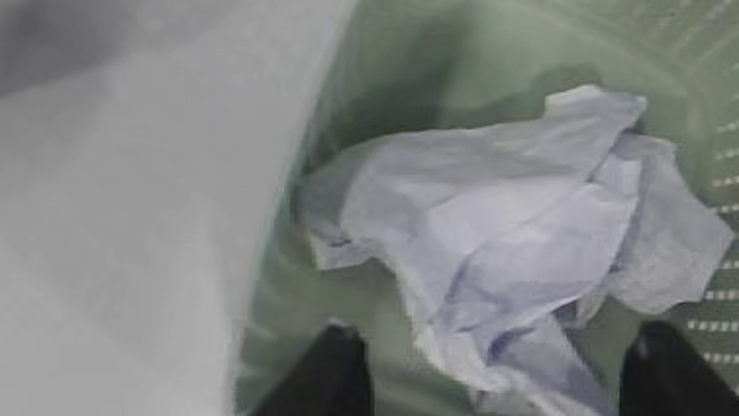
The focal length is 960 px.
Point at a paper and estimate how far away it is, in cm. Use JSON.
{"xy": [518, 236], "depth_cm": 26.9}
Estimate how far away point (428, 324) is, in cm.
25.4
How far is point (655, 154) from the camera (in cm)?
32.3
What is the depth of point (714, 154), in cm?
35.0
